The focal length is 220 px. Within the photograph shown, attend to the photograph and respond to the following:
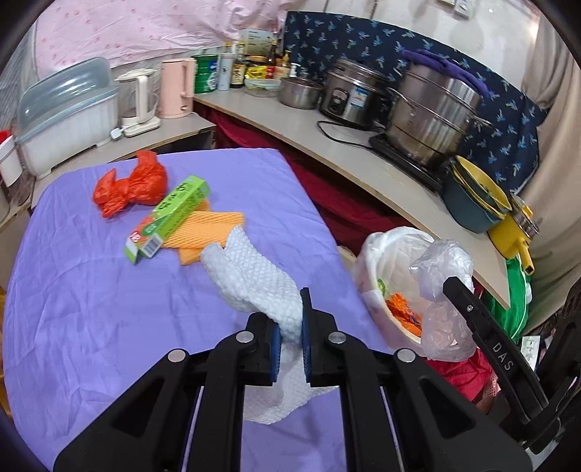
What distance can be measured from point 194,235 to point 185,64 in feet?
2.260

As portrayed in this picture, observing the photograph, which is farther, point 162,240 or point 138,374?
point 162,240

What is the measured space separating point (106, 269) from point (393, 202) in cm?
57.9

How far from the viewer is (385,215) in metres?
0.572

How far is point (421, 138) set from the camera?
0.531 metres

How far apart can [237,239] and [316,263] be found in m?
0.240

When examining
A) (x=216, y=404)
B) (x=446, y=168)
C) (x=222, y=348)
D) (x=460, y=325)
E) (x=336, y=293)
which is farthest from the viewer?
(x=446, y=168)

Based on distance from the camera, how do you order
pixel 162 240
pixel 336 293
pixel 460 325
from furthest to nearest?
pixel 336 293, pixel 162 240, pixel 460 325

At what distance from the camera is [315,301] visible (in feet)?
1.031

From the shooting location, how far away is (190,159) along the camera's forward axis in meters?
0.471

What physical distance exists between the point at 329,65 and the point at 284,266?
1.113 metres

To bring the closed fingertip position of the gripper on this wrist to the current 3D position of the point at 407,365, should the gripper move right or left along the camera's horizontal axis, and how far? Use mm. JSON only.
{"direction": "right", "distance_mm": 38}

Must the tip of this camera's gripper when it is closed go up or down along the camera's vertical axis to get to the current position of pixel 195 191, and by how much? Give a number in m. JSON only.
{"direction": "up", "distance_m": 0.102}

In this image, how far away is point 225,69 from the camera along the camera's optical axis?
776 mm

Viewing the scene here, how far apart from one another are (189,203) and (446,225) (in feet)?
1.931

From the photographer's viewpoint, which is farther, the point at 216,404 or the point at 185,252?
the point at 185,252

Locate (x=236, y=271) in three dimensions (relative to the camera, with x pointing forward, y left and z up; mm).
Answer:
(122, 31, -20)

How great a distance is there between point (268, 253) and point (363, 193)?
1.291 feet

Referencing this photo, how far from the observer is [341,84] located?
2.221 ft

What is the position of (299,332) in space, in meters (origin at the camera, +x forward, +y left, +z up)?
(0.103, -0.004, -0.048)

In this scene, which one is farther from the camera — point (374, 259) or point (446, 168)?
point (446, 168)

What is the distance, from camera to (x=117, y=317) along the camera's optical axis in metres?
0.214

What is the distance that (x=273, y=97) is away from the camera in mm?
876

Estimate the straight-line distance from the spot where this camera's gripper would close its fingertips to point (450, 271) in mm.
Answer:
150

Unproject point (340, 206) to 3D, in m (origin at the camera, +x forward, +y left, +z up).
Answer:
(0.633, -0.142, 0.084)

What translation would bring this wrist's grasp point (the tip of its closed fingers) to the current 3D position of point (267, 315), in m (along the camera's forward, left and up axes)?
(-0.037, 0.010, 0.000)

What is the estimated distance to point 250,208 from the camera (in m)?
0.408
